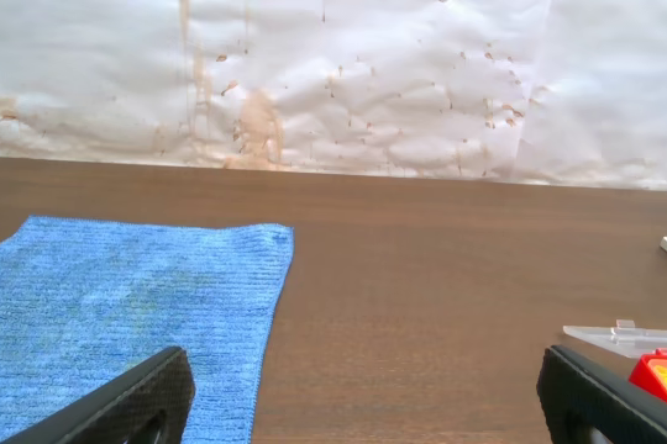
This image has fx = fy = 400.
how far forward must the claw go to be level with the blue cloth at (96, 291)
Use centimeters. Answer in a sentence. The approach depth from the fingertips to the blue cloth at (96, 291) is about 20.3 centimeters.
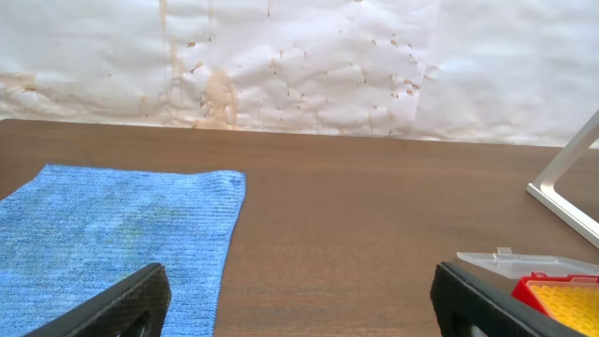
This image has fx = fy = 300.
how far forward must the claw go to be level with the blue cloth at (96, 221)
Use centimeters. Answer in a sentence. The approach depth from the fingertips to the blue cloth at (96, 221) is about 20.4 centimeters.
